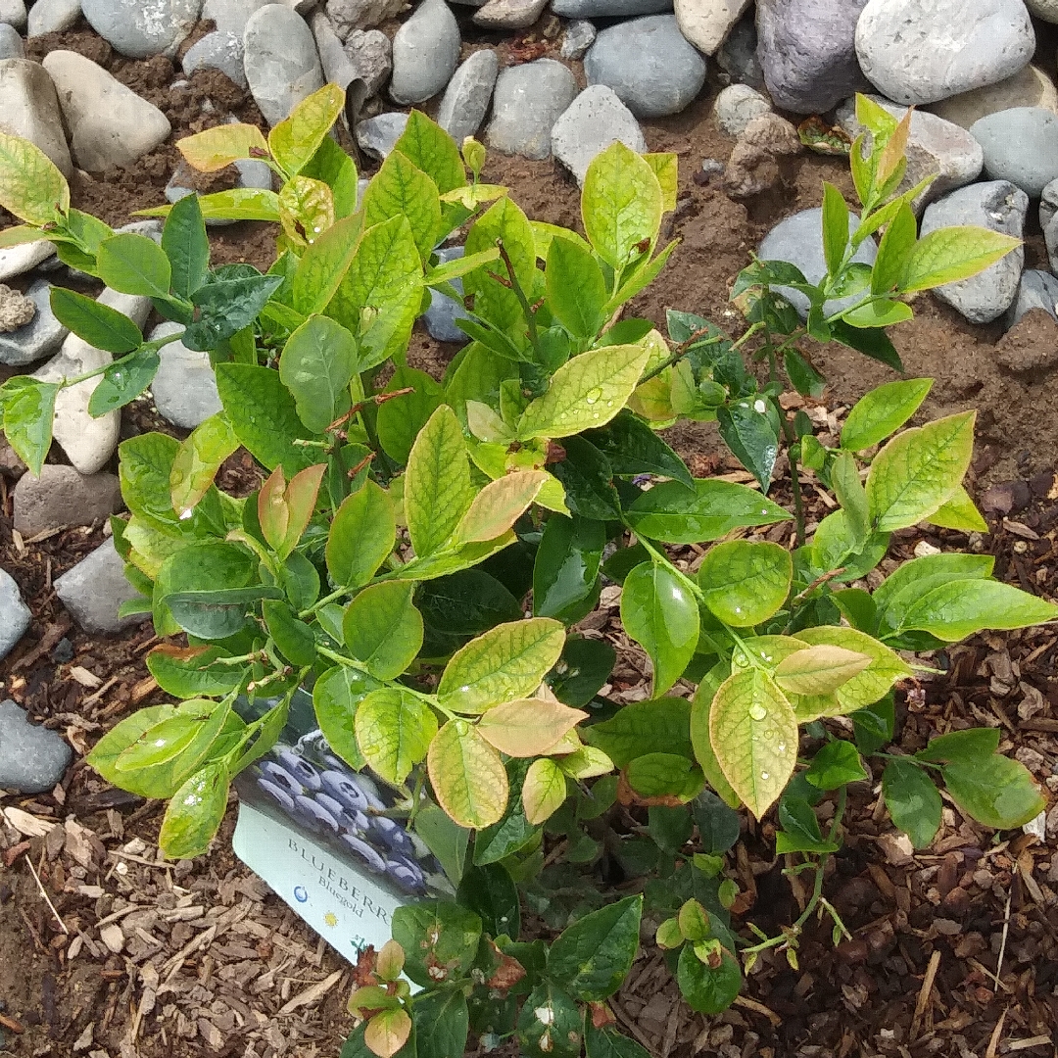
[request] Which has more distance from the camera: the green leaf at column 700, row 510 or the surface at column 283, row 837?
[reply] the surface at column 283, row 837
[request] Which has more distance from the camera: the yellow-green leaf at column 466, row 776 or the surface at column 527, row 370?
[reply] the surface at column 527, row 370
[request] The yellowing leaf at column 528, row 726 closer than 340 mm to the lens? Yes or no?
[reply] no
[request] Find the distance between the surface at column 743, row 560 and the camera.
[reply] 560 mm
